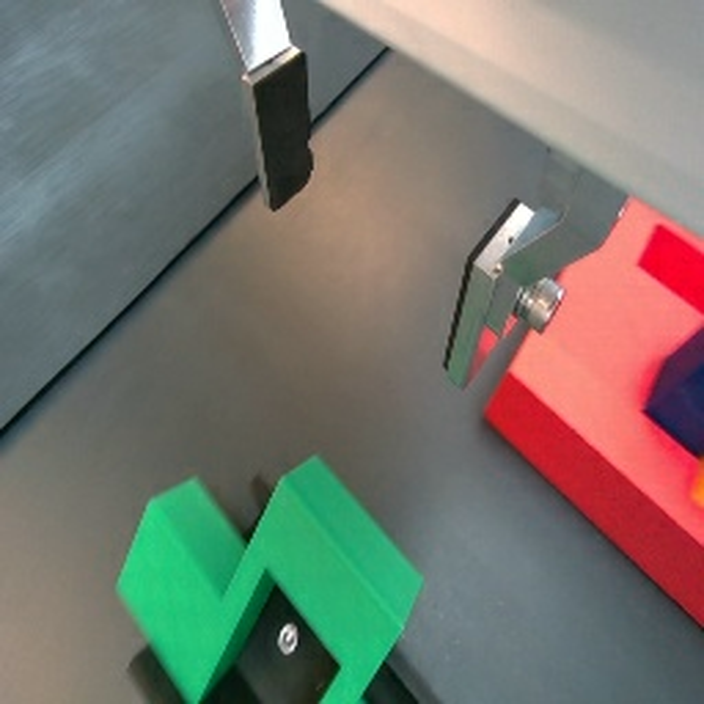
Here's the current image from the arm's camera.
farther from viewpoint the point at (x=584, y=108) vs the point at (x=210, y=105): the point at (x=210, y=105)
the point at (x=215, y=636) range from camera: 7.3 inches
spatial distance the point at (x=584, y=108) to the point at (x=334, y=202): 11.4 inches
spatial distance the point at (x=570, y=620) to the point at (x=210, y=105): 13.6 inches
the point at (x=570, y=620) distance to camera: 9.3 inches
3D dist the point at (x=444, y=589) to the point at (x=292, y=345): 5.8 inches
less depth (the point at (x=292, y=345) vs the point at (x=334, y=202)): the point at (x=292, y=345)
